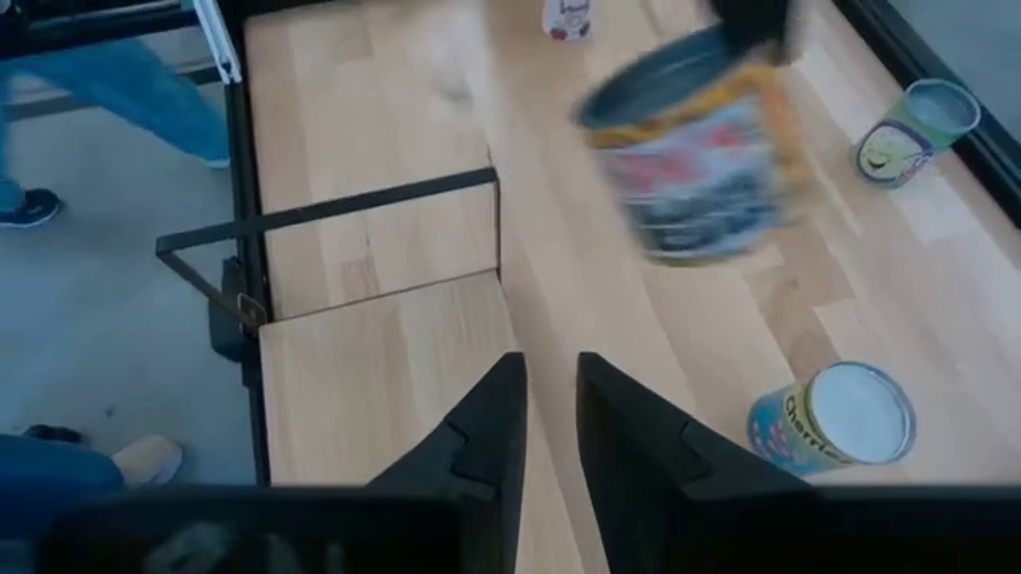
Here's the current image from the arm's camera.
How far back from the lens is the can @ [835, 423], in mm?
335
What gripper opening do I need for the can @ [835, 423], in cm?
6.6
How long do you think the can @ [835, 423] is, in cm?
11.3
